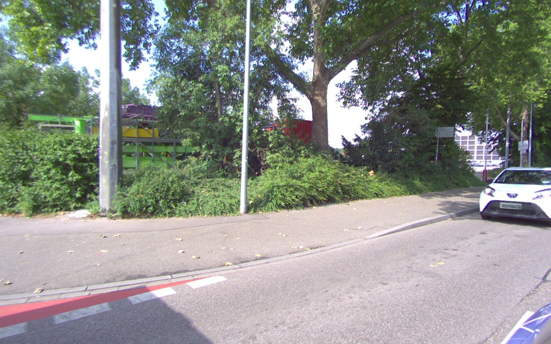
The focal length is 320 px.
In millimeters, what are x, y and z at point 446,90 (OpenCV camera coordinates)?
(9521, -4378, 17807)

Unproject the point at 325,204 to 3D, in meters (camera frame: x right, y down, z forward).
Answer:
(1.59, 1.00, 10.13)

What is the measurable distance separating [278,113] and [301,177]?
2159 mm

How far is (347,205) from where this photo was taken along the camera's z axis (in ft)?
33.2

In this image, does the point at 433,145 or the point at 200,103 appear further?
the point at 433,145

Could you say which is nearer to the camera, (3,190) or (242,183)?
(3,190)

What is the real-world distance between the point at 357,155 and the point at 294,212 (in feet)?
21.8

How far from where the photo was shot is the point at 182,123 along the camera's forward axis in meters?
9.92

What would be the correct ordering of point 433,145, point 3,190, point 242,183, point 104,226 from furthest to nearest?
1. point 433,145
2. point 242,183
3. point 3,190
4. point 104,226

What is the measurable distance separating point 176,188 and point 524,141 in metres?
32.1

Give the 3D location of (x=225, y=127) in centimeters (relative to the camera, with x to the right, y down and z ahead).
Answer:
(-154, -133, 996)

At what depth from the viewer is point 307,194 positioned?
31.7 ft

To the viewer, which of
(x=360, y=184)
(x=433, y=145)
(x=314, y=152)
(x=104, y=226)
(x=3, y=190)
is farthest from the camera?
(x=433, y=145)

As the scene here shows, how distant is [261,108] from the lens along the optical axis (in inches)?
432

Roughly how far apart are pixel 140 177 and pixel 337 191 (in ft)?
20.9

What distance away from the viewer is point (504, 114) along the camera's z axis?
110ft

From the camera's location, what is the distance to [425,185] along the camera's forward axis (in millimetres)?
15056

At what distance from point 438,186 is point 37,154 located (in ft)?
53.4

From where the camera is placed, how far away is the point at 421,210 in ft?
32.1

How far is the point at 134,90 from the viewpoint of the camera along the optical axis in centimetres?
886

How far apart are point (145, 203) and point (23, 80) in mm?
18414

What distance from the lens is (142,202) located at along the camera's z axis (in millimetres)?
7803
